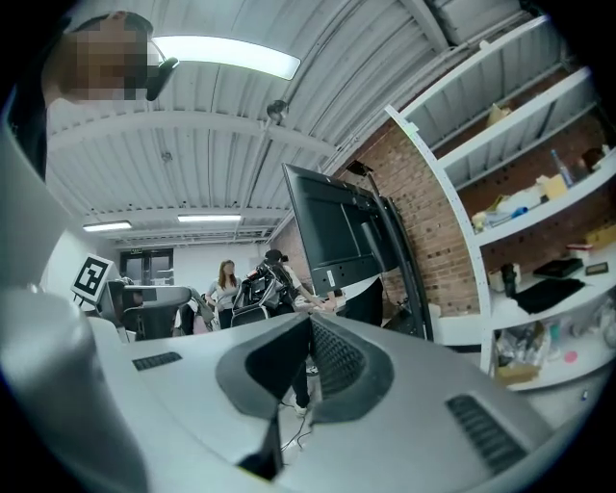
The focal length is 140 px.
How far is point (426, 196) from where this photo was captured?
42.95 inches

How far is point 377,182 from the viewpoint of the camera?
1507 mm

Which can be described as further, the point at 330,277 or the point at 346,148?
the point at 346,148

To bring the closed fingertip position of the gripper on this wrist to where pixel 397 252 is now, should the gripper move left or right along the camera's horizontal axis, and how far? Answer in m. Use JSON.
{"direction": "right", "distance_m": 0.506}

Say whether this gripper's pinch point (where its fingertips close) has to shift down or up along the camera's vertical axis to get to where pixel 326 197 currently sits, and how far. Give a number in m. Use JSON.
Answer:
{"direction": "up", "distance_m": 0.301}

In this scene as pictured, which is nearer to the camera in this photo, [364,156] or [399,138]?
[399,138]

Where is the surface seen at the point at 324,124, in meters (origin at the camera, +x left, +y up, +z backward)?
(-0.210, 1.588, -1.602)

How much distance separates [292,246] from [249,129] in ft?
8.353

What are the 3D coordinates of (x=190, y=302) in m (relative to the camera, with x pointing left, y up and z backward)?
(1.186, -0.583, -1.157)

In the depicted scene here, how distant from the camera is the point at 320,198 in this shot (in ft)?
2.366

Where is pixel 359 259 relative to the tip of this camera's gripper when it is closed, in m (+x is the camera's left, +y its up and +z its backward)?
(-0.250, -0.019, -0.570)

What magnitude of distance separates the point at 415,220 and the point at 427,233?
0.177 metres

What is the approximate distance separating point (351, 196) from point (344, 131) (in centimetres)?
157.5

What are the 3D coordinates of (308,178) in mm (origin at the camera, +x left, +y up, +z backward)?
(3, 355, -744)

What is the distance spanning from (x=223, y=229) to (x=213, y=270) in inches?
49.72

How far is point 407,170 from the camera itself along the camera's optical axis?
1.206 meters

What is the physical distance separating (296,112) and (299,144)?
412 mm

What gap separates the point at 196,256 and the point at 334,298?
4.218 meters

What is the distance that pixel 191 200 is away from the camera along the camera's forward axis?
2.289 m

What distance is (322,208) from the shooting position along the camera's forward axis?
70.3 centimetres

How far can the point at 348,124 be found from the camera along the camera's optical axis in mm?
1627

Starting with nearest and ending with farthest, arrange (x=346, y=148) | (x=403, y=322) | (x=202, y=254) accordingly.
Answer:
1. (x=403, y=322)
2. (x=346, y=148)
3. (x=202, y=254)

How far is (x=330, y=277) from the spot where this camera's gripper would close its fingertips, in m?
0.457

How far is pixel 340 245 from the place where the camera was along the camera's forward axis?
670 mm

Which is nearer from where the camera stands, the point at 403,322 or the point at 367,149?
the point at 403,322

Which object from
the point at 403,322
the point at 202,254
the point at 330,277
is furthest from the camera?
the point at 202,254

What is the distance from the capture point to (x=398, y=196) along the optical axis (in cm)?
132.6
